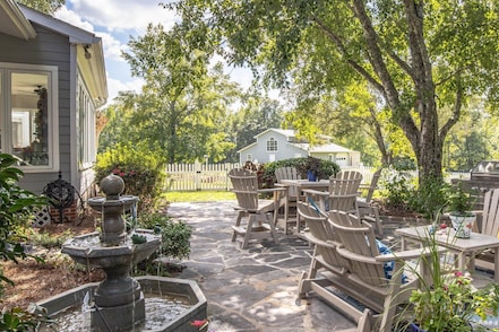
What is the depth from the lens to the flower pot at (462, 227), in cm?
389.5
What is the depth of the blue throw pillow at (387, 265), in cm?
311.9
